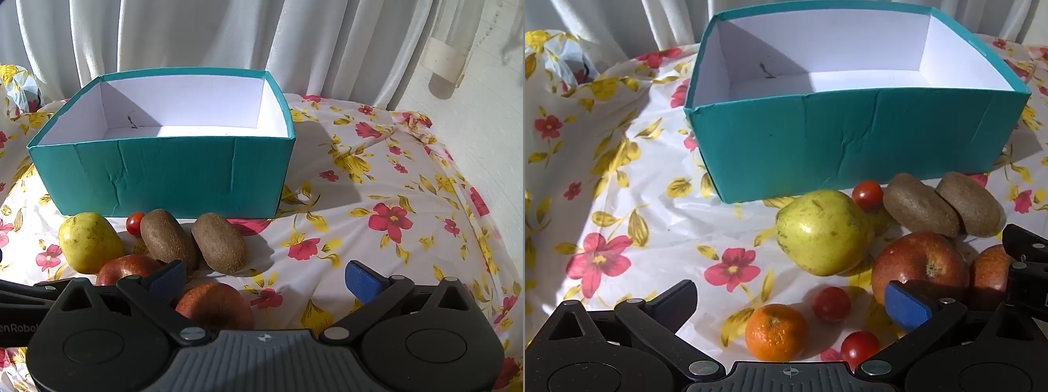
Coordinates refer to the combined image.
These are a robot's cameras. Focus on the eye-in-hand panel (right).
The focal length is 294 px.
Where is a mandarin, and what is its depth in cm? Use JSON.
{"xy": [776, 331], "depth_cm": 16.9}
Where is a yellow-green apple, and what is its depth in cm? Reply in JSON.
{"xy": [822, 231], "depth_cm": 18.2}
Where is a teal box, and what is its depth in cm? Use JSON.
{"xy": [828, 141], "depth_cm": 20.6}
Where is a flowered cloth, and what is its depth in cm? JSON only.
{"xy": [605, 197], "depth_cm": 27.9}
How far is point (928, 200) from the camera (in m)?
0.20
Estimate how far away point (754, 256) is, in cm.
23.3
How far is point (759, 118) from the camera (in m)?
0.18
